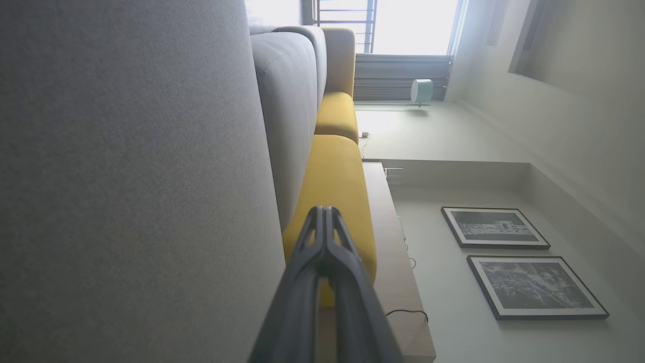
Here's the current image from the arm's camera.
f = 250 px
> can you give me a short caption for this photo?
a gripper in front of a grey and yellow sofa in a room with pale walls, framed pictures and a bright window.
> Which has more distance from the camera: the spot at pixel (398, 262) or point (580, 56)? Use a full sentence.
In terms of distance to the camera, between point (580, 56) and the spot at pixel (398, 262) the larger belongs to point (580, 56).
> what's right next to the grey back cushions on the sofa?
the yellow seat cushions
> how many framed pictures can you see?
two
